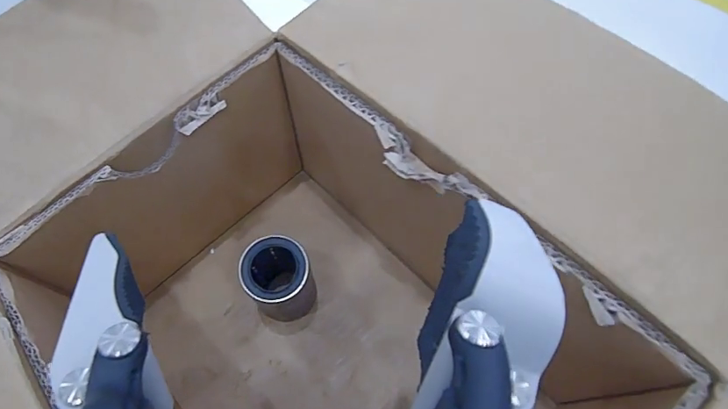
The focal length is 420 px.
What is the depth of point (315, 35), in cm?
26.7
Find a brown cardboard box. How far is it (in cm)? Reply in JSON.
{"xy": [429, 75], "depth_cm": 23.7}
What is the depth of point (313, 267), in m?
0.366
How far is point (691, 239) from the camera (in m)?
0.178
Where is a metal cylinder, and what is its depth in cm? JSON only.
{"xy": [281, 261], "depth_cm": 32.2}
